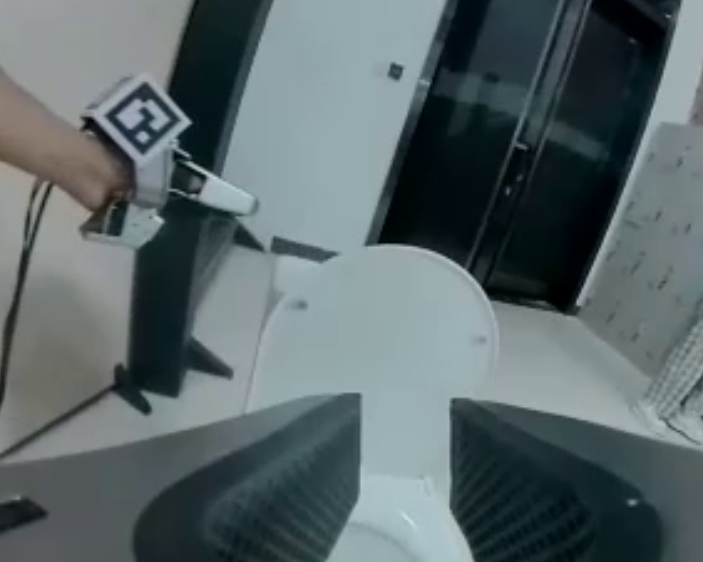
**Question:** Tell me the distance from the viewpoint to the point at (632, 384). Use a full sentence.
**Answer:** The distance from the camera to the point at (632, 384) is 2.04 m.

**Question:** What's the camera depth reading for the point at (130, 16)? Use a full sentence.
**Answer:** The photo places the point at (130, 16) at a depth of 0.61 m.

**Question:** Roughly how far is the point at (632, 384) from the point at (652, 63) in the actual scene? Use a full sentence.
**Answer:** The Euclidean distance from the point at (632, 384) to the point at (652, 63) measures 2.50 m.

